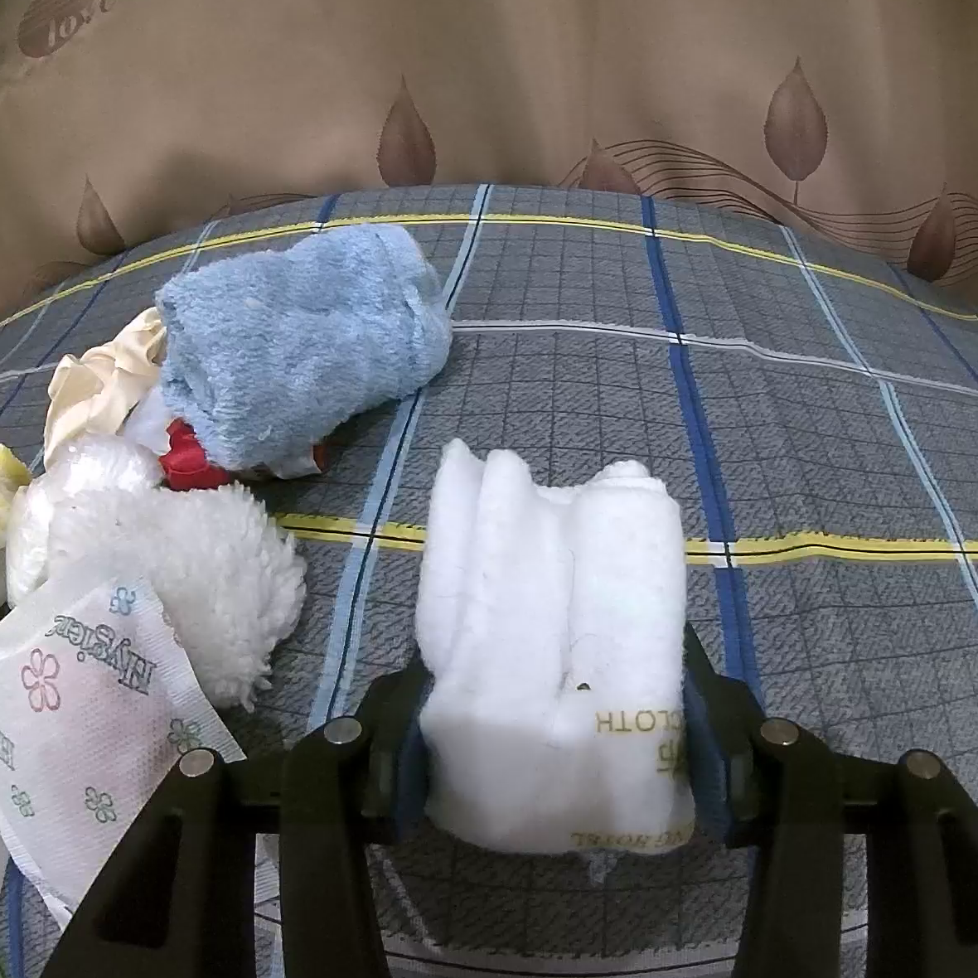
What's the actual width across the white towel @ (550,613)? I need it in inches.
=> 2.0 inches
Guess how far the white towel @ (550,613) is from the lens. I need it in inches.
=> 3.8 inches
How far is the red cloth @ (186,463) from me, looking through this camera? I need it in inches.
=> 4.7 inches
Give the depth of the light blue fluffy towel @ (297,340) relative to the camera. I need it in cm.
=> 12.4 centimeters
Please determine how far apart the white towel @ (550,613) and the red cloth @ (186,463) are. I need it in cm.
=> 11.2 centimeters
